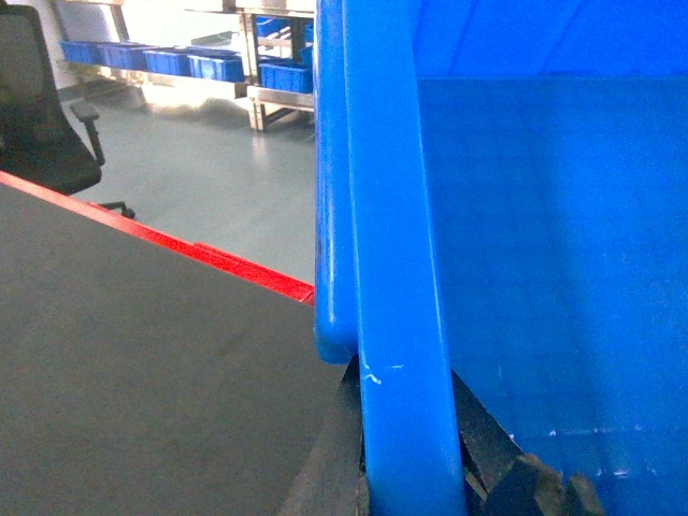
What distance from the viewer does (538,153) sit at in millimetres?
274

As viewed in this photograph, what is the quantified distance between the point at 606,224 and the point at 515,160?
0.066 meters

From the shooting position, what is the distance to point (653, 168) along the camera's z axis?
0.911ft

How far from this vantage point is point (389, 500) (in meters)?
0.065

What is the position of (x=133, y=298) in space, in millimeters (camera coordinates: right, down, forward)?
(-299, 40, 586)

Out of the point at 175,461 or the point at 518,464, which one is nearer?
the point at 518,464

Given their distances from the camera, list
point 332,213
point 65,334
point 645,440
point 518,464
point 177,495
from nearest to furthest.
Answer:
1. point 518,464
2. point 332,213
3. point 645,440
4. point 177,495
5. point 65,334

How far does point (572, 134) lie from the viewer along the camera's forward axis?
0.281 metres

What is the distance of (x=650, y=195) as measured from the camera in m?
0.270

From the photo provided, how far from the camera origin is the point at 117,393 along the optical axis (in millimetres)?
453

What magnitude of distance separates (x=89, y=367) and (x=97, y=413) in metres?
0.073

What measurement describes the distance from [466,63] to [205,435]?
0.386 meters

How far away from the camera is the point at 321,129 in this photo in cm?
9.7

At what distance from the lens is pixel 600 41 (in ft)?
0.908

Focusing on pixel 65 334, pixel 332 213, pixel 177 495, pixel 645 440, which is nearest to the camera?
pixel 332 213

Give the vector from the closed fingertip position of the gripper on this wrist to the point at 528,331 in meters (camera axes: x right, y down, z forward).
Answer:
(0.085, 0.011, 0.134)

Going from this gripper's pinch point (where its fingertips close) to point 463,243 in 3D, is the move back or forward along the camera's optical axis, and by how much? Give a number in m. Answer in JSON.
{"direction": "forward", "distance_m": 0.164}

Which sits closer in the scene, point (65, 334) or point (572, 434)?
point (572, 434)

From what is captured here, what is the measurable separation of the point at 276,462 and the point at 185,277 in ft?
1.072

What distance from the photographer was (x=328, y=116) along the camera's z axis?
0.097 m

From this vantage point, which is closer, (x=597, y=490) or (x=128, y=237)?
(x=597, y=490)

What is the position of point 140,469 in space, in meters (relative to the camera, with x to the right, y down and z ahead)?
(-0.191, 0.178, 0.383)

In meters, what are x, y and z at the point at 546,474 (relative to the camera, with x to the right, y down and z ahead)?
(0.030, 0.032, 0.068)

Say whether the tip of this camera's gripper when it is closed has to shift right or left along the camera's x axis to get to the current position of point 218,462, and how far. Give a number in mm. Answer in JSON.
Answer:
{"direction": "left", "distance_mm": 131}

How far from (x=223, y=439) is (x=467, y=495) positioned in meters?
0.386

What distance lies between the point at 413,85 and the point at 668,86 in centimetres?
30.9

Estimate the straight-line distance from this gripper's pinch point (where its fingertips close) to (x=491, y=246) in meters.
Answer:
0.176
